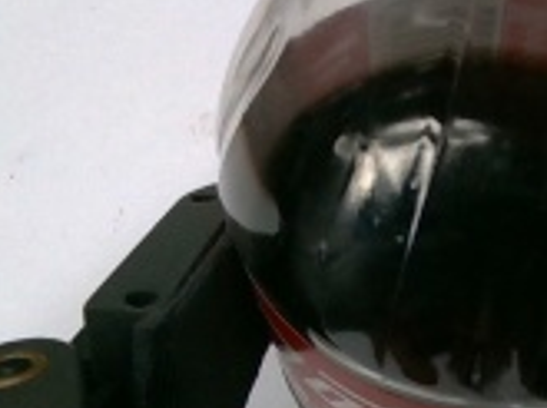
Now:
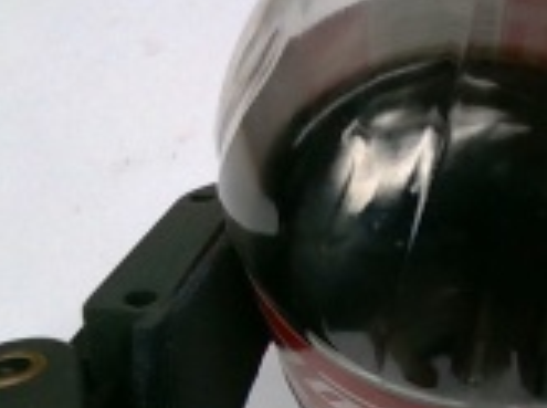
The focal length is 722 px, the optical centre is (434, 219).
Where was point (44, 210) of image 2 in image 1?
out of view
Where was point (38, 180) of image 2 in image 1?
out of view
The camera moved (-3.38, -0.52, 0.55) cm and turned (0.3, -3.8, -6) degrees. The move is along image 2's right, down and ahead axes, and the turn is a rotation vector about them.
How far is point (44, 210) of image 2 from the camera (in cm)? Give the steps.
In image 1: out of view, so can't triangulate
Depth by eye ~ 22.0 cm
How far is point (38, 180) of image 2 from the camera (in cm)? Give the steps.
In image 1: out of view, so can't triangulate
Depth by eye ~ 22.6 cm
